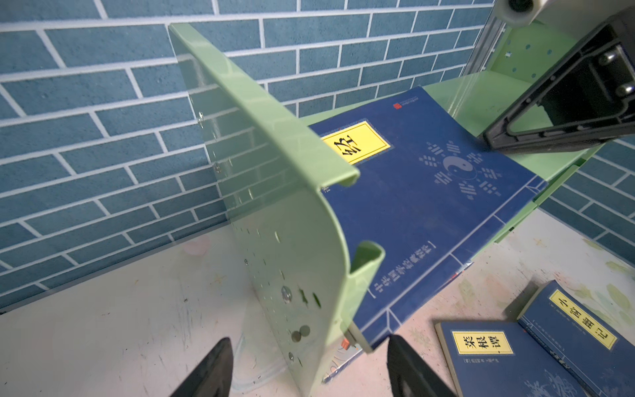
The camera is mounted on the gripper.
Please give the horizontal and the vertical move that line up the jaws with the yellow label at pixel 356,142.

Right 37 mm and up 60 mm.

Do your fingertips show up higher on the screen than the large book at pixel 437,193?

No.

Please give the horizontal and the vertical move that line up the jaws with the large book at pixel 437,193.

Right 84 mm and up 36 mm.

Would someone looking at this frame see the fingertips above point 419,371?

Yes.

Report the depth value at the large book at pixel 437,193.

About 142 mm.

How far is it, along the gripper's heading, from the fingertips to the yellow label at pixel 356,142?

About 108 mm.

